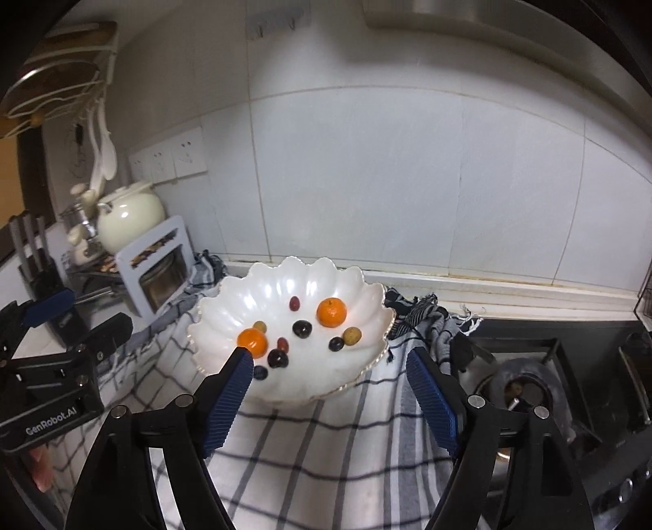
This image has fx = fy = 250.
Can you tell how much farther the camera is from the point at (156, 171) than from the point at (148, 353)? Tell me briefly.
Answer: 85 millimeters behind.
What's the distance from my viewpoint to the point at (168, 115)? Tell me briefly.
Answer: 347 millimeters or so.
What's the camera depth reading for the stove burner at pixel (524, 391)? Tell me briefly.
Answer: Maybe 205 millimeters.
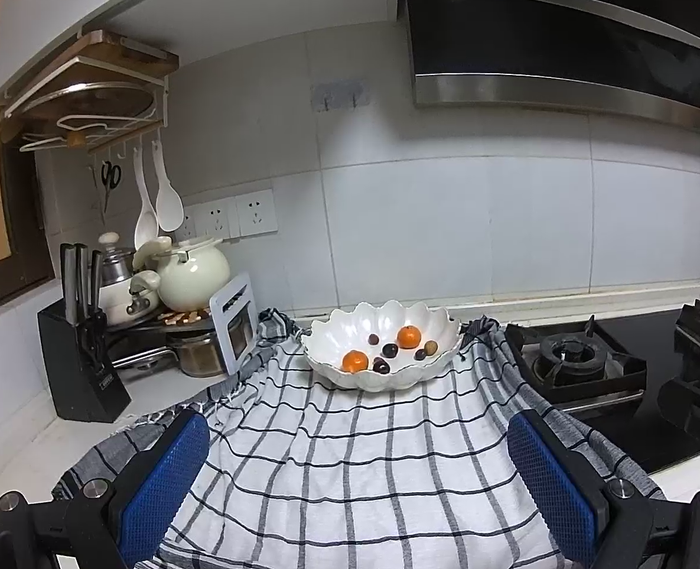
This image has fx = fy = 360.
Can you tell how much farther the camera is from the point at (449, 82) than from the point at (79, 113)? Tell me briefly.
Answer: 128 millimeters behind.
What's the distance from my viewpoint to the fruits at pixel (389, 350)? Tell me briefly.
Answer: 653 millimeters or so.
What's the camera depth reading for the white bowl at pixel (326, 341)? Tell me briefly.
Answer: Maybe 686 millimeters.
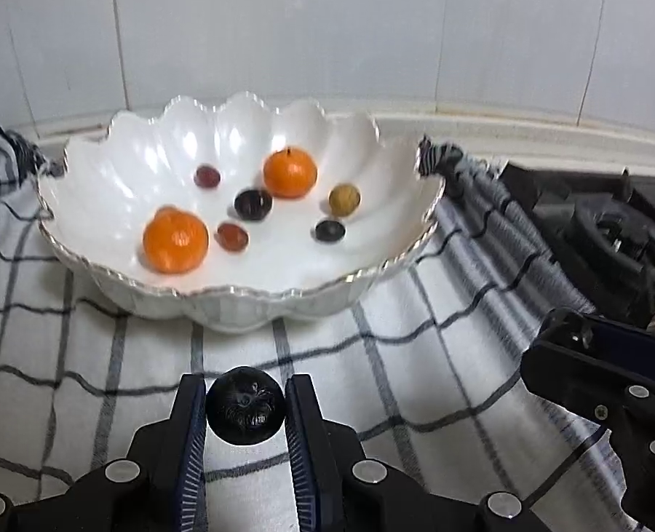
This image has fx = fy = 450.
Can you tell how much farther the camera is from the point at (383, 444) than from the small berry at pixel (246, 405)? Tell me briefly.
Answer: 102 millimeters behind.
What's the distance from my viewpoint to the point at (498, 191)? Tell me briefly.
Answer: 350 millimeters or so.
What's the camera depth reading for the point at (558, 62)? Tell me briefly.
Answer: Maybe 491 millimeters.
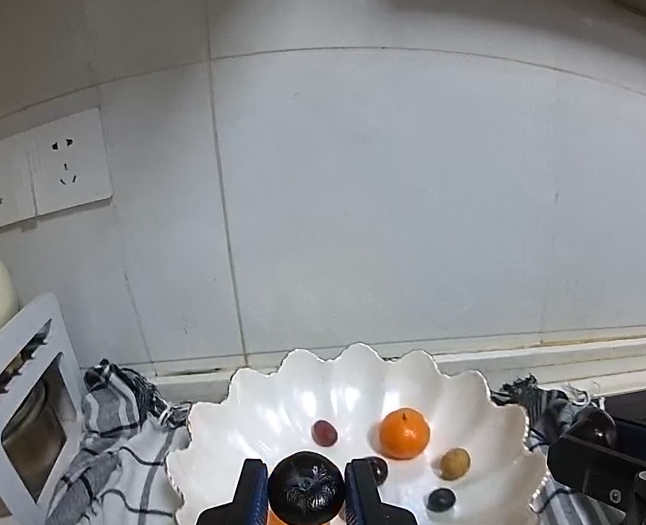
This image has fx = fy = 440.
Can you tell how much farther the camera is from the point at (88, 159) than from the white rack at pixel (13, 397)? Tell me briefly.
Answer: 89 millimeters behind.
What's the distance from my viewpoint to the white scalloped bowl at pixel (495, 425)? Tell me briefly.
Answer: 333 millimeters or so.
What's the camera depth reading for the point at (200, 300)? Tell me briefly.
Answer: Maybe 423 millimeters.
